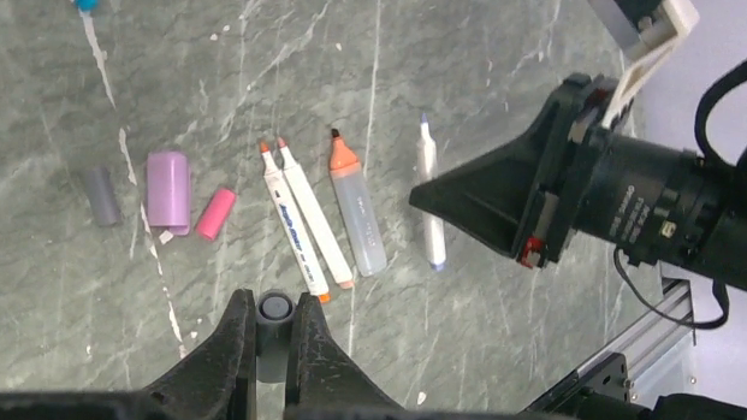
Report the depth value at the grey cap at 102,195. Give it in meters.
0.269 m

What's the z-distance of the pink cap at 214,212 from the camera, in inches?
11.9 in

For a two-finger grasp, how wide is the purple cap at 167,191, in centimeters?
2.5 cm

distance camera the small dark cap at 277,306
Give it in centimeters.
13.2 cm

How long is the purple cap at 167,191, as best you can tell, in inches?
1.7 in

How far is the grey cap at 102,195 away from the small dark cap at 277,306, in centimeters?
17.4 cm

